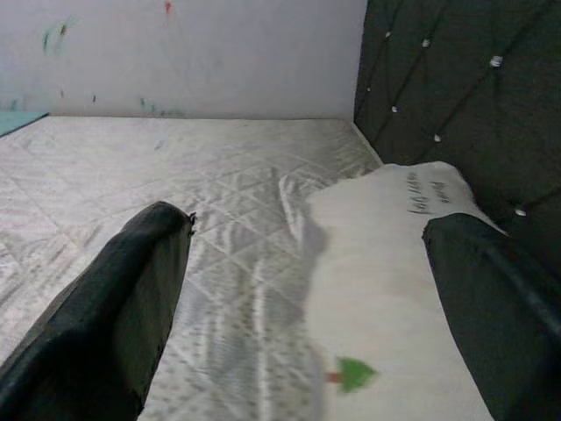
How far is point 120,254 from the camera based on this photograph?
0.070m

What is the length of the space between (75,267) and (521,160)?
75.5 cm

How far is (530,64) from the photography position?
1.659ft

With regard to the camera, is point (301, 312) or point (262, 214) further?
point (262, 214)

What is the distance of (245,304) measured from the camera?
58.8 centimetres

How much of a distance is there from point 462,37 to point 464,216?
0.717 meters

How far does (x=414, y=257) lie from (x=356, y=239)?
0.089 meters

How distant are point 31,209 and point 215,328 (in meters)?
0.571

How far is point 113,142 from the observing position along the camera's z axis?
3.844ft

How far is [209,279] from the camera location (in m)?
0.634

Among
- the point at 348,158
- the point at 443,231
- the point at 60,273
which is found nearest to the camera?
the point at 443,231

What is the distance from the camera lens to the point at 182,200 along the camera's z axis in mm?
865

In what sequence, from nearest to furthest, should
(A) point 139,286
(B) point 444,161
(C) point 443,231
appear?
(A) point 139,286
(C) point 443,231
(B) point 444,161

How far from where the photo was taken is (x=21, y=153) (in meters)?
1.084

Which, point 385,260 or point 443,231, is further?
point 385,260

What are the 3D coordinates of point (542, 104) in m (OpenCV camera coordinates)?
(0.354, -0.138, 0.484)

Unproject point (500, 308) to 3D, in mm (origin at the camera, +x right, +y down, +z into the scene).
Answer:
(44, 20, 72)

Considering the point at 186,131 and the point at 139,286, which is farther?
the point at 186,131

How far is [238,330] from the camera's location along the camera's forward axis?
1.782 ft

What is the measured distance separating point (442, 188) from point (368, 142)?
639 mm

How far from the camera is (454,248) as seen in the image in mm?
88

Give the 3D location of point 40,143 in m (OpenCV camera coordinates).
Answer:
(-0.774, -0.206, 1.155)

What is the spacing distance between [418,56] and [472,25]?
20.6cm
